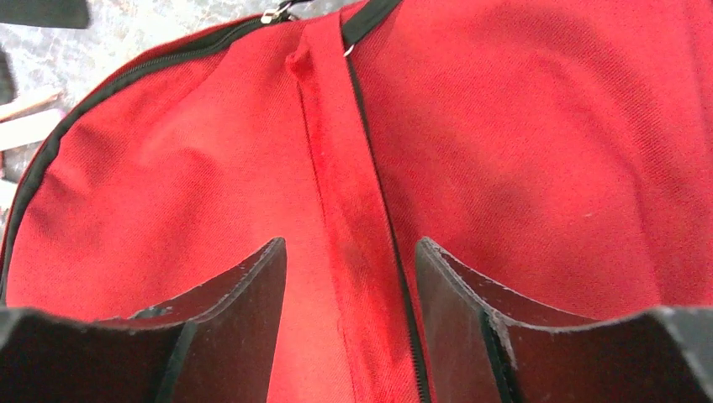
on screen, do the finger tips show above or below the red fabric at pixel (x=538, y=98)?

Below

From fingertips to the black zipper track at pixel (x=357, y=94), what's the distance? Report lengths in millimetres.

About 68 mm

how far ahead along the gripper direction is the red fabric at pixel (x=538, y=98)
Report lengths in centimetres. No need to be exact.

About 6 cm

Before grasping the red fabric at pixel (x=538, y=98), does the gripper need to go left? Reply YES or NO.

NO

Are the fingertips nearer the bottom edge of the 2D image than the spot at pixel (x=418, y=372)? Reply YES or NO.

NO

